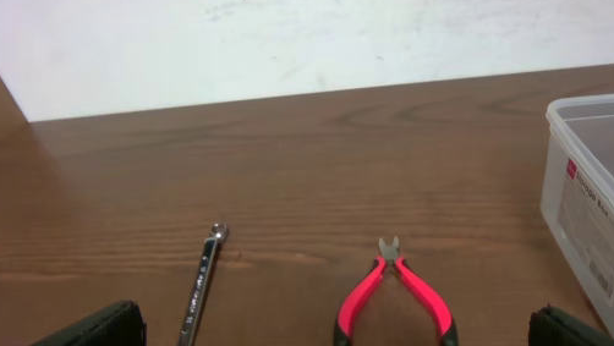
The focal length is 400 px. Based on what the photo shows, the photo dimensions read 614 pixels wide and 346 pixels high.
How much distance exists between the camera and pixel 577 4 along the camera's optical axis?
50.1 cm

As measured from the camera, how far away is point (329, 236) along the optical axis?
35.0 cm

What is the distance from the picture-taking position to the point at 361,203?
1.245 feet

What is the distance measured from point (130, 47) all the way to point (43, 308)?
39.3 cm

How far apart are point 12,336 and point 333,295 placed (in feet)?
0.825

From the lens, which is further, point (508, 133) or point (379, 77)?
point (379, 77)

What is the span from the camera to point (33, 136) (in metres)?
0.648

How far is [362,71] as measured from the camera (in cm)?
58.3

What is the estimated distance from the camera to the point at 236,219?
393 mm

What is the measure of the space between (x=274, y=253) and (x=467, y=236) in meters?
0.165

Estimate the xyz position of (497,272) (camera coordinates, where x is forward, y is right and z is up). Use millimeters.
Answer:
(286, 143, -75)

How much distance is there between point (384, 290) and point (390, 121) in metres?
0.267

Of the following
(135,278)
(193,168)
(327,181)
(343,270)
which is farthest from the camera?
(193,168)

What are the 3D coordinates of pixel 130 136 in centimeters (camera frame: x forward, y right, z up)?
(59.3, -25.2, 5.2)

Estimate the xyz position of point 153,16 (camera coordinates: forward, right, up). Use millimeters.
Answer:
(570, -210, 215)

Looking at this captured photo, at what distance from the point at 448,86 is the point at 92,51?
0.521m

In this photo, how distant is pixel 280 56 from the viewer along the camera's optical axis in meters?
0.583

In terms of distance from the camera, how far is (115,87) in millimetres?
638

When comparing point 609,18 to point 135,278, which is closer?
point 135,278

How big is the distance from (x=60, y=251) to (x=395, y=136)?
0.371 metres

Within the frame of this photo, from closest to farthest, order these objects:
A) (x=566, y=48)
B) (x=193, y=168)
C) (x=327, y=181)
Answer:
1. (x=327, y=181)
2. (x=193, y=168)
3. (x=566, y=48)

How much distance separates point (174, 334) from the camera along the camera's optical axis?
11.58 inches

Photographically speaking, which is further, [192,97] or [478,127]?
[192,97]
